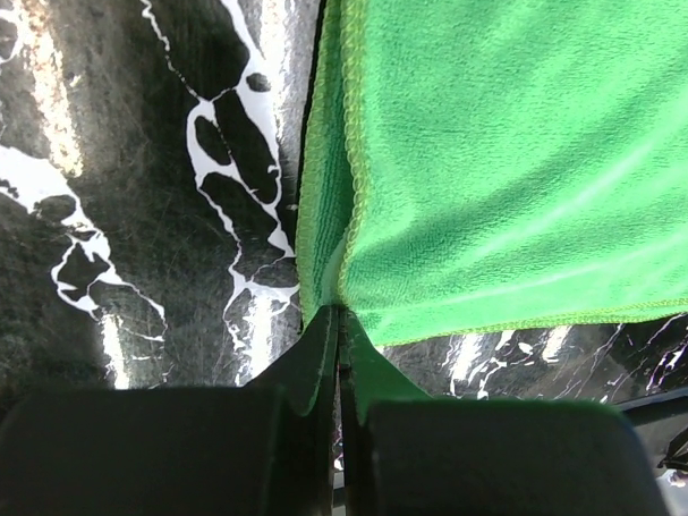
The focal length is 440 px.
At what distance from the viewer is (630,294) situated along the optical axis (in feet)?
0.691

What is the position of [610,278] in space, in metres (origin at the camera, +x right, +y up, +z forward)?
(0.119, -0.009, 0.195)

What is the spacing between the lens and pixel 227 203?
0.129 m

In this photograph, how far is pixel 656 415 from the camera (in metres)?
0.342

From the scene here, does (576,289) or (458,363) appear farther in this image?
(458,363)

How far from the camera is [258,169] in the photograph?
126mm

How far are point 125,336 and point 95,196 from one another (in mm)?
51

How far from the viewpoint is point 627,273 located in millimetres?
197

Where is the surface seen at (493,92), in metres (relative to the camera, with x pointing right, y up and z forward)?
(0.044, 0.048, 0.129)

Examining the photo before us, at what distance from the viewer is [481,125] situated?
13.4 cm

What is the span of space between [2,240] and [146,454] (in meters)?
0.113

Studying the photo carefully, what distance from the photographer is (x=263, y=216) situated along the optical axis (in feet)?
0.442

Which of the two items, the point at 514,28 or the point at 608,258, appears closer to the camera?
the point at 514,28

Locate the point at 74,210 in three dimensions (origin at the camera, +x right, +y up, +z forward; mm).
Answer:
(-71, 13, 116)

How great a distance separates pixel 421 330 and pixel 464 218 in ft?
0.175

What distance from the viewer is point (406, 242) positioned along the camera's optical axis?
14.8 centimetres

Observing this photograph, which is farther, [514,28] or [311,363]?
[514,28]

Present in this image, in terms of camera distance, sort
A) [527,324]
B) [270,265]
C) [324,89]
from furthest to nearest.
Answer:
1. [527,324]
2. [270,265]
3. [324,89]

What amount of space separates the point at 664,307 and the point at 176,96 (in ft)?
0.816

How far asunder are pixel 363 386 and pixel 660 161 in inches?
6.05

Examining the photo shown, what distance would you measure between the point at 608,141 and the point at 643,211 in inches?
1.73

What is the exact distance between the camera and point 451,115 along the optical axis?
0.425 feet

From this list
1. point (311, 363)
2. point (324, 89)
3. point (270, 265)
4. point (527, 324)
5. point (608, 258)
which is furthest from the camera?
point (527, 324)
